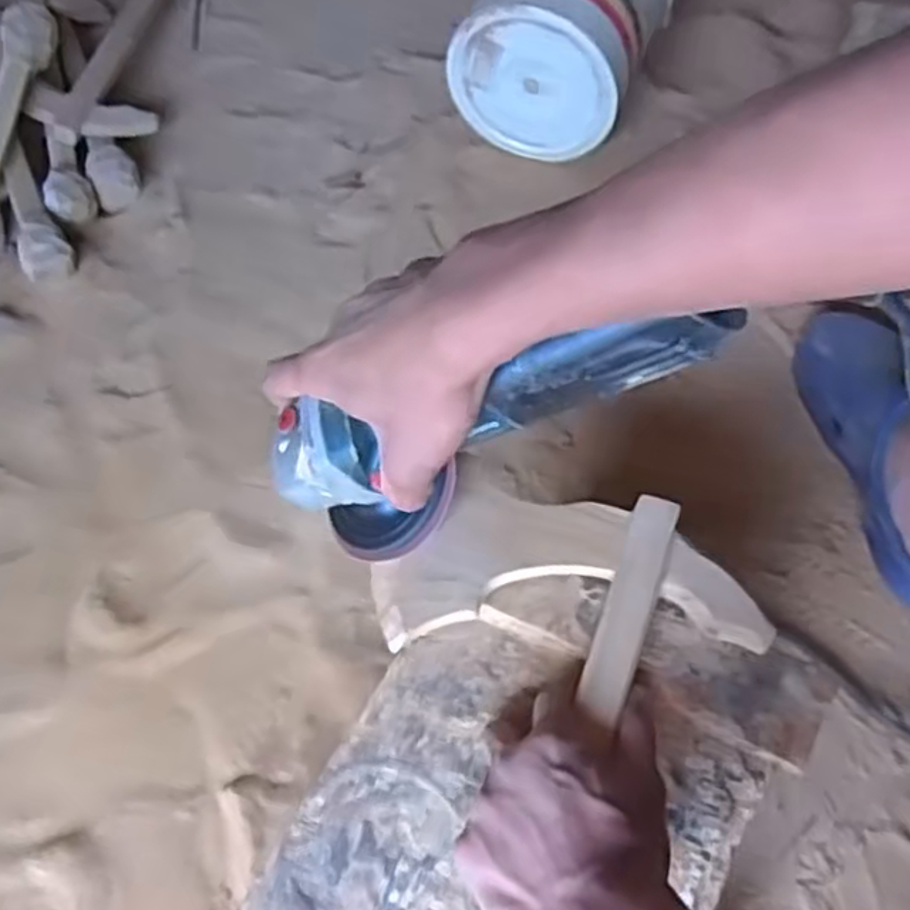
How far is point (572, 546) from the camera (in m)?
0.52
